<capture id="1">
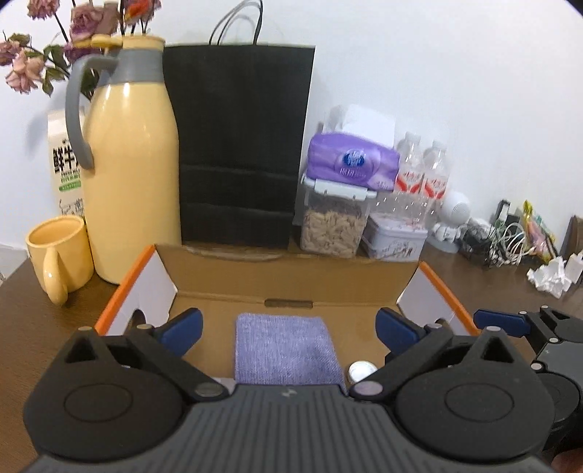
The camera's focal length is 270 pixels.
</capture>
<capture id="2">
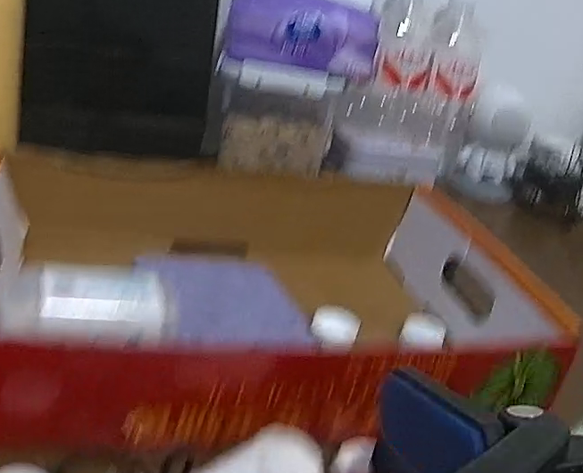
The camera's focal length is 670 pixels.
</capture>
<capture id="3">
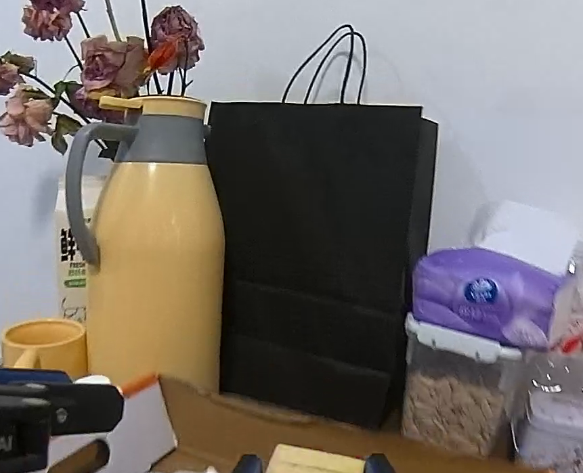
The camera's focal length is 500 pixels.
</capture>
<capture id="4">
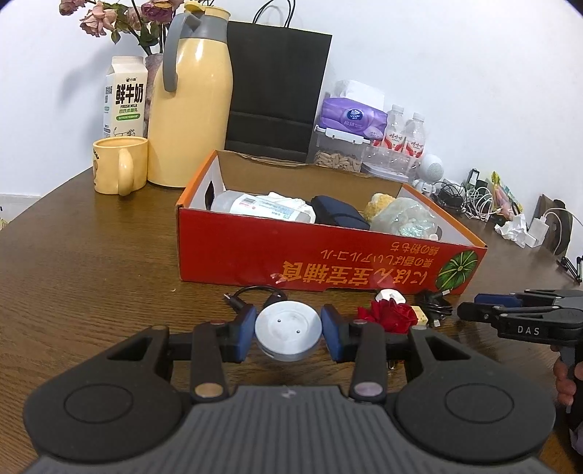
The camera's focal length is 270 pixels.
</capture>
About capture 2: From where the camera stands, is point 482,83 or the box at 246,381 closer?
box at 246,381

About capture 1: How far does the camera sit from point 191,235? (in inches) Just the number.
17.5

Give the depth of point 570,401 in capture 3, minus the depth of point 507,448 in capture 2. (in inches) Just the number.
13.8

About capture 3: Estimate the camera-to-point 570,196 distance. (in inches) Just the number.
19.7

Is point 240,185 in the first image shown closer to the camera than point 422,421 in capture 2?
No.

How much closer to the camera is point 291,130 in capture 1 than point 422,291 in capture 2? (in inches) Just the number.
4.9

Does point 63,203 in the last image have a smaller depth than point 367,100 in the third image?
Yes.

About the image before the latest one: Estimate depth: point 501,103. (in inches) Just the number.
20.8

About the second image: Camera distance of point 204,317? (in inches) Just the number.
15.4

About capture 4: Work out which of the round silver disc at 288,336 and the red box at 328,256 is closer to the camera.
round silver disc

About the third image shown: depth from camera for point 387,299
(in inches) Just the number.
18.9

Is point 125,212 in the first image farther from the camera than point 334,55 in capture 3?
No.

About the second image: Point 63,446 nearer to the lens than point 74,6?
Yes.

